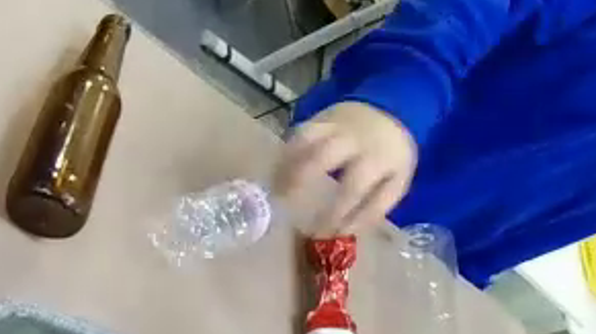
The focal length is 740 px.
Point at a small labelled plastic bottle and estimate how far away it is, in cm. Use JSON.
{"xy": [214, 220], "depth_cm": 58.1}
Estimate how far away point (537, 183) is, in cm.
98.7
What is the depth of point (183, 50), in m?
2.45
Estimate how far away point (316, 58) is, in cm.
296.5
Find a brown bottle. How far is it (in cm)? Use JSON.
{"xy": [54, 183], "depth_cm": 44.6}
